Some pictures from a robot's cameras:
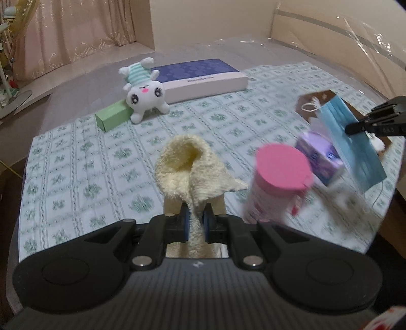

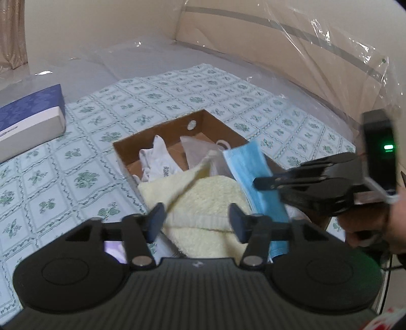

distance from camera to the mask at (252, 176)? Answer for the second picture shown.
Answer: around 268 millimetres
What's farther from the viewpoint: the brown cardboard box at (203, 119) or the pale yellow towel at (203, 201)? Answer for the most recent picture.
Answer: the brown cardboard box
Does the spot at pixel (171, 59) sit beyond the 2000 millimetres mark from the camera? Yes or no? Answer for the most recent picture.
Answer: no
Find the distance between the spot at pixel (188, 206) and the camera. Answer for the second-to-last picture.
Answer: around 126 millimetres
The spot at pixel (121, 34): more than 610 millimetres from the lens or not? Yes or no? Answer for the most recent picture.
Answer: yes
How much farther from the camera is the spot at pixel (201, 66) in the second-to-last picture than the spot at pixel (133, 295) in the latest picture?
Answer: 703 millimetres
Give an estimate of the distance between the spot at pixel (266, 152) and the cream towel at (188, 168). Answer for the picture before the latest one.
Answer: around 182 millimetres
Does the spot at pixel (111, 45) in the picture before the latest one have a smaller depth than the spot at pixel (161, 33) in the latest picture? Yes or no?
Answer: no
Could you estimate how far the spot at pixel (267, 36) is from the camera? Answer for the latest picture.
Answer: around 963 millimetres
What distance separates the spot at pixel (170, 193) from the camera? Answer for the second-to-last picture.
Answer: around 136 millimetres
